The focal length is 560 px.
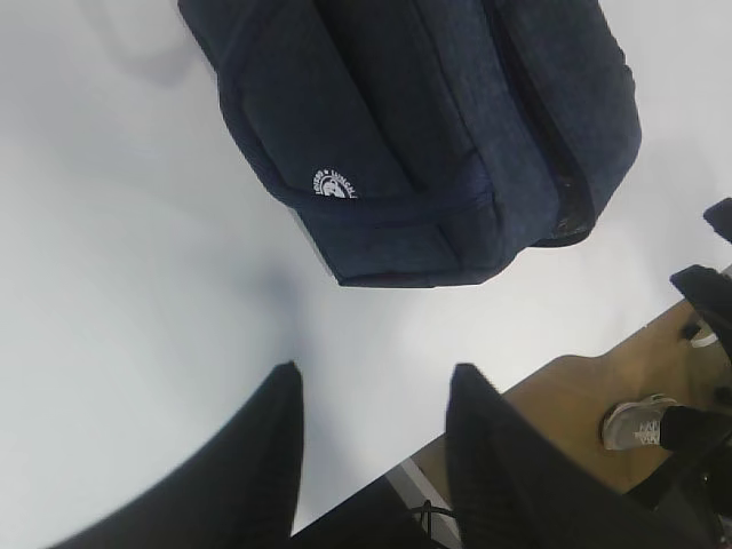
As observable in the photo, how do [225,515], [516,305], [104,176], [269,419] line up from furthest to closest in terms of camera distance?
[516,305], [104,176], [269,419], [225,515]

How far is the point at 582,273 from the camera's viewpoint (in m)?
0.541

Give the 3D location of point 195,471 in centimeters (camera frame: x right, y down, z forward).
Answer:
(-2.4, 3.0, 7.8)

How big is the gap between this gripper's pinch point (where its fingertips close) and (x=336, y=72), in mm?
191

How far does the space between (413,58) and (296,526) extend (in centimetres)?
32.9

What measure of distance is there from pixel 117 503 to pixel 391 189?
0.259m

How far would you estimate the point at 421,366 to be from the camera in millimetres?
454

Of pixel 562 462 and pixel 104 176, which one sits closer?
pixel 562 462

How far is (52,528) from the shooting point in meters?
0.331

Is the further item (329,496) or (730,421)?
(730,421)

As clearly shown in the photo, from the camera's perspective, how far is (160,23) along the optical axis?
35.8cm

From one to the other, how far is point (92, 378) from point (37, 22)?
21.0 centimetres

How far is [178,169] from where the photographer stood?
1.192 feet

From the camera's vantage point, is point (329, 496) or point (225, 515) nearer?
point (225, 515)

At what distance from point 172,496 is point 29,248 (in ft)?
1.004

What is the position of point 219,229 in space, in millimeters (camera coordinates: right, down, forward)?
(-98, -18, 376)

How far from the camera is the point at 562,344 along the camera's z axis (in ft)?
1.736

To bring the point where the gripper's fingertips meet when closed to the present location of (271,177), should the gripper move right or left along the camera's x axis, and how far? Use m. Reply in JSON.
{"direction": "left", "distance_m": 0.056}

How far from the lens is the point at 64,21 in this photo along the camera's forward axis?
333 millimetres

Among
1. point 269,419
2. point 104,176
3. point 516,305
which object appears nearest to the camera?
point 269,419

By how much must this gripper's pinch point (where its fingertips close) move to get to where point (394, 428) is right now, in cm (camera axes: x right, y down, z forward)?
(1.9, 10.0, 32.3)

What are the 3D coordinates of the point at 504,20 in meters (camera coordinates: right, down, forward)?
(0.069, -0.117, 0.282)

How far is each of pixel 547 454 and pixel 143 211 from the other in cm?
32.3

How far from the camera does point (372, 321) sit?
43.2 cm

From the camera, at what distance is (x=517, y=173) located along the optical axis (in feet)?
0.873

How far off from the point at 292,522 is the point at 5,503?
301mm

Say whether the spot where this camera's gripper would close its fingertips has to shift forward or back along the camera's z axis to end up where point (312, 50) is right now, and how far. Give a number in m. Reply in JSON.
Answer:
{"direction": "forward", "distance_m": 0.147}
